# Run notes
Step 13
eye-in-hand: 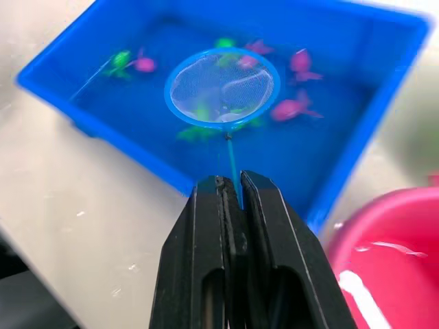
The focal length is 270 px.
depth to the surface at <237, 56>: 19.3 centimetres
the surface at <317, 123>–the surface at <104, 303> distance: 24.6 centimetres
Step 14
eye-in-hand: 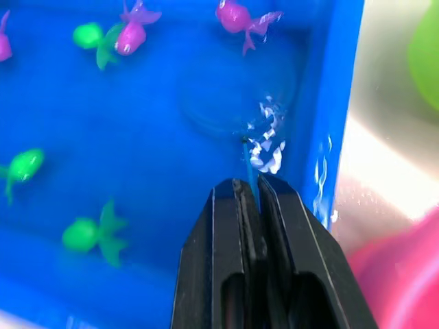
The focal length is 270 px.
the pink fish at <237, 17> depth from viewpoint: 16.4 centimetres
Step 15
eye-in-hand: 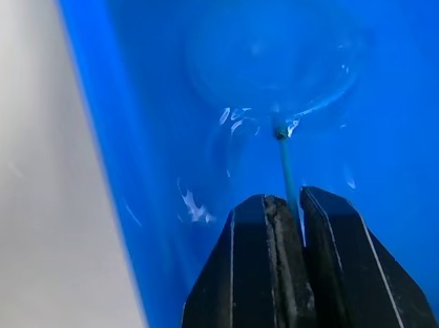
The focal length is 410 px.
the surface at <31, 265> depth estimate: 15.8 centimetres
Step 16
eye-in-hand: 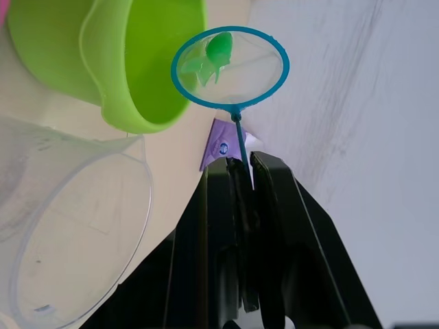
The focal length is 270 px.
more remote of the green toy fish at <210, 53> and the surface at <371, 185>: The surface at <371, 185>
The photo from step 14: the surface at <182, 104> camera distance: 17.2 centimetres
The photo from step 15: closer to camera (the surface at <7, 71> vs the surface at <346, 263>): The surface at <346, 263>
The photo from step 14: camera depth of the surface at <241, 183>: 8.2 centimetres
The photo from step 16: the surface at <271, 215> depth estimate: 6.3 centimetres
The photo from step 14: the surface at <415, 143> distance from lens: 16.7 centimetres
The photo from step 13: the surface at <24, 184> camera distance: 31.0 centimetres
